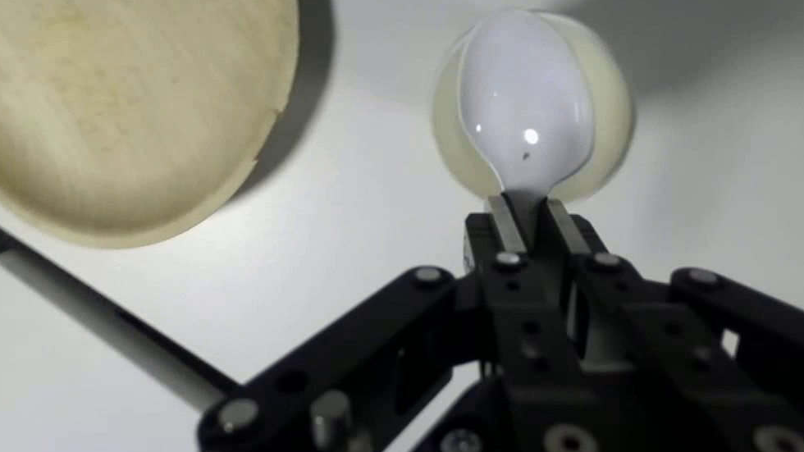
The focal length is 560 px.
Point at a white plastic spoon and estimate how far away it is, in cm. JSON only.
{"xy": [525, 91], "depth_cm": 17.1}
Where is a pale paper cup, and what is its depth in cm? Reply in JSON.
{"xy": [613, 106], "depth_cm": 20.7}
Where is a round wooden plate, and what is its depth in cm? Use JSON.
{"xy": [95, 37], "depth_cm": 32.9}
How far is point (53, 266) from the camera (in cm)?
38.3
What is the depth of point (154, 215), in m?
0.342
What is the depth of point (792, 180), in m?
0.288
